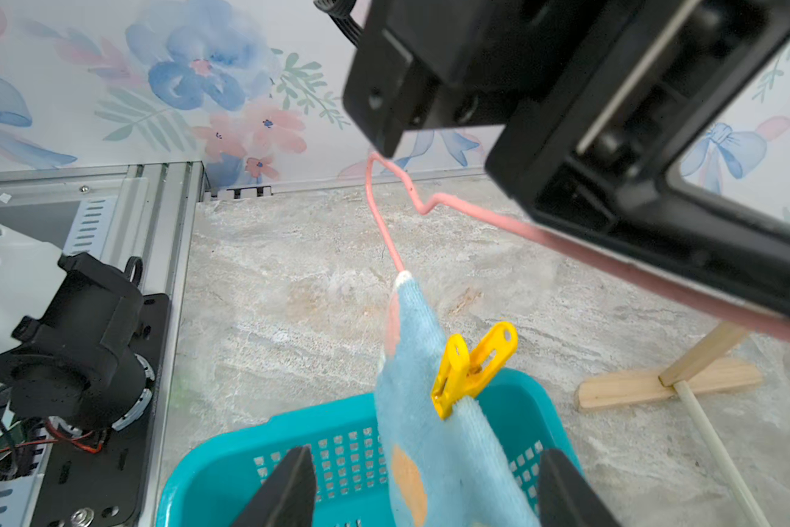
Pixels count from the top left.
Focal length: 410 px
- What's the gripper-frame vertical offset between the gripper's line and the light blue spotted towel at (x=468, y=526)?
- down 9.3 centimetres
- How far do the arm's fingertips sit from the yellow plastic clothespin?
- roughly 7.6 centimetres
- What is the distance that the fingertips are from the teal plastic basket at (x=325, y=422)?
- roughly 21.4 centimetres
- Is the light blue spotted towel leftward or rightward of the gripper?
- right
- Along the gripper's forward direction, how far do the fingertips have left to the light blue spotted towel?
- roughly 4.1 centimetres
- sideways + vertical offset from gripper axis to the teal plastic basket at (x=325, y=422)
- left 7.8 centimetres, down 14.6 centimetres
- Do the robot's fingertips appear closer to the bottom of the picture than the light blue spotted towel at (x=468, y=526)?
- no
